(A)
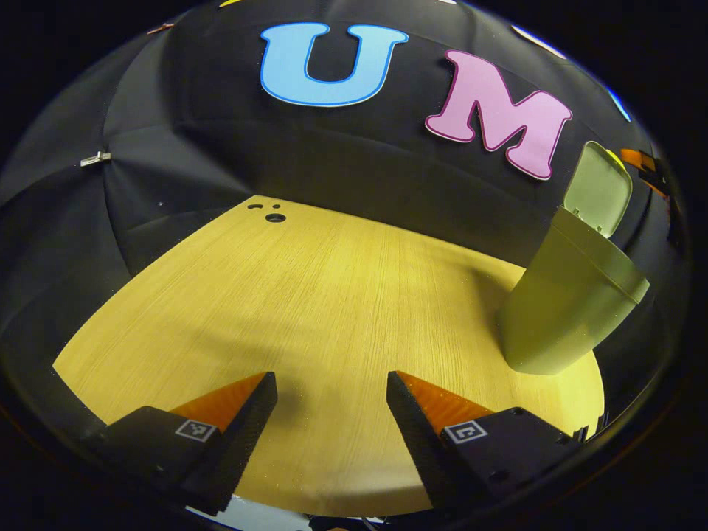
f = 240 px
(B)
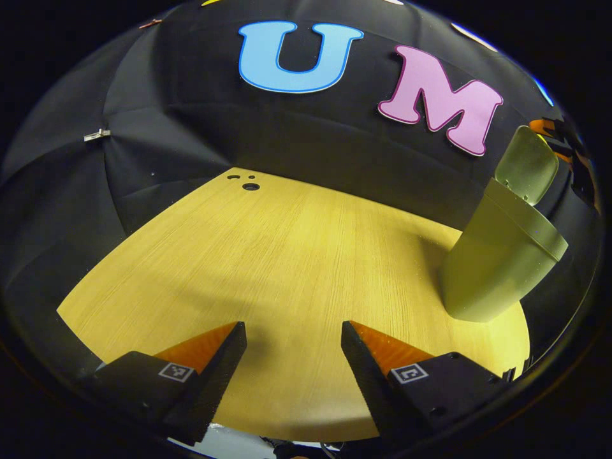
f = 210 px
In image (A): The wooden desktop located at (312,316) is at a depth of 34.7 cm.
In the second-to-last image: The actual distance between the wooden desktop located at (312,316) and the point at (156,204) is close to 64.7 cm.
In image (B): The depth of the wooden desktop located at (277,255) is 39.1 cm.
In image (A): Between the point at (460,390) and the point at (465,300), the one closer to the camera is the point at (460,390).
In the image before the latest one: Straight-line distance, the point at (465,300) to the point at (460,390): 24.5 cm.
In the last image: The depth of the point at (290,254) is 40.1 cm.
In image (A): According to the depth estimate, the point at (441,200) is 57.7 cm from the camera.
